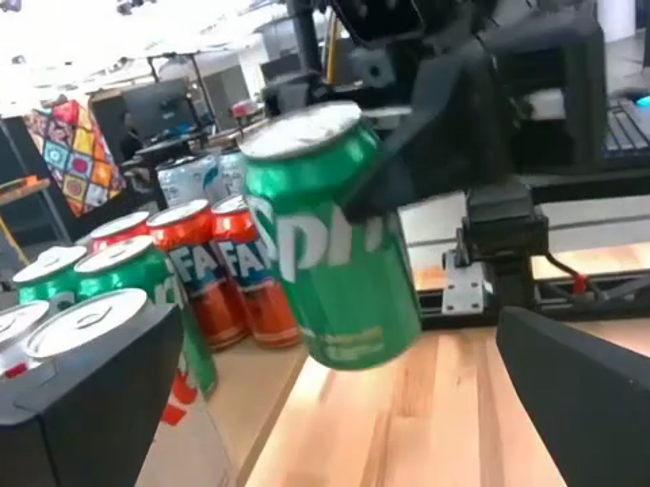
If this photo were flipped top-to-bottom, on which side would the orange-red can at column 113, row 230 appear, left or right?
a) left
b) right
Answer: a)
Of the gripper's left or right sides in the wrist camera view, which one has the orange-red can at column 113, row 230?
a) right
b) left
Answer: b)
